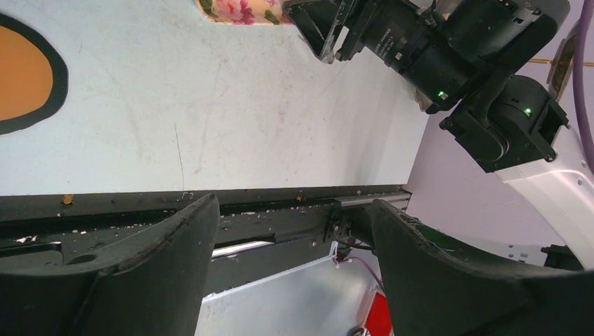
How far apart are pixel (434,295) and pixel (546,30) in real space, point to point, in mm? about 226 mm
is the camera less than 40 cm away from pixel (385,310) no
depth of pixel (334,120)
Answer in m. about 0.498 m
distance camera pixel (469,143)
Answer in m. about 0.270 m
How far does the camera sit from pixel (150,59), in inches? about 10.5 in
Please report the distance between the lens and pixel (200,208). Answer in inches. about 4.8 in
